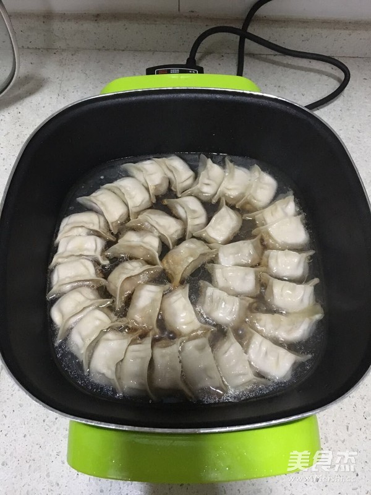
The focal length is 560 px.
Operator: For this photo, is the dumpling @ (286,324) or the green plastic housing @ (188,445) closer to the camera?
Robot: The closer one is the green plastic housing.
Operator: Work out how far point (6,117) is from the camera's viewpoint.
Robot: Estimated at 69.3cm.
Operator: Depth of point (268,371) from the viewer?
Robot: Roughly 55.9cm.
